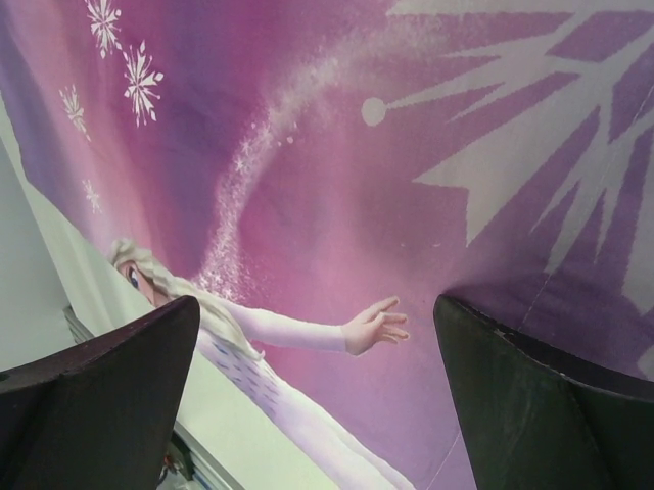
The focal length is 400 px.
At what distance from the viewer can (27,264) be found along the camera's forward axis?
0.67m

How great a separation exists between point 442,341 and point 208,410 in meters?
0.31

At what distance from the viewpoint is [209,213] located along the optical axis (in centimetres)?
22.5

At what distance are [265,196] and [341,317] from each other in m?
0.07

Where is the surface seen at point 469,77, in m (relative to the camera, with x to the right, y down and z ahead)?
(0.039, -0.047, 0.108)

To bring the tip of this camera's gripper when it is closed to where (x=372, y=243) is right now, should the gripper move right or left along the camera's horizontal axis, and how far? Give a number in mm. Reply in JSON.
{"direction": "right", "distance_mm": 21}

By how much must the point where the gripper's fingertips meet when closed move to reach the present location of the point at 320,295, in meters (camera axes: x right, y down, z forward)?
(0.001, 0.002, 0.042)

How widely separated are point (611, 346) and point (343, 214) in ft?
0.32

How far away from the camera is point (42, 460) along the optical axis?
2.62 inches

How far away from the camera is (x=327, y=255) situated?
0.18 m

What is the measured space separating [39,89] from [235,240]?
264mm

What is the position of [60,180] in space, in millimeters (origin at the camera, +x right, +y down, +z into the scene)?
(-271, -70, 404)

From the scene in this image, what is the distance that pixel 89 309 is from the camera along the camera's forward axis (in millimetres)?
572

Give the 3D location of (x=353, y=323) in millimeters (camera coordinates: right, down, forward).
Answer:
(12, 34, 183)

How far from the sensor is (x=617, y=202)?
0.10 meters

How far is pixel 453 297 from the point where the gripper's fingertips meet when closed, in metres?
0.05

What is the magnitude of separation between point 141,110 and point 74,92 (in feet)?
0.33

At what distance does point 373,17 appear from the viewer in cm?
12.0

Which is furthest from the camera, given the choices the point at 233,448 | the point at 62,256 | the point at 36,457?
the point at 62,256

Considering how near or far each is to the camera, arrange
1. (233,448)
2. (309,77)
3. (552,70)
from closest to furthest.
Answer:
(552,70) → (309,77) → (233,448)

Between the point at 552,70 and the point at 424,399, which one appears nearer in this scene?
the point at 552,70

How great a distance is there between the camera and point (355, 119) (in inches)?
5.45

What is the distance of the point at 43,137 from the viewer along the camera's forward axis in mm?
389

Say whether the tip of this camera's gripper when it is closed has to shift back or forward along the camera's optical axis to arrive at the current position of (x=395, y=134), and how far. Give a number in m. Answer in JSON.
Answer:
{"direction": "back", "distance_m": 0.019}

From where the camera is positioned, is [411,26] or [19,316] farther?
[19,316]

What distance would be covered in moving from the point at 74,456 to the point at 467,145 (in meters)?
0.12

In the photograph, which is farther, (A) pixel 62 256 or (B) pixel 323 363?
(A) pixel 62 256
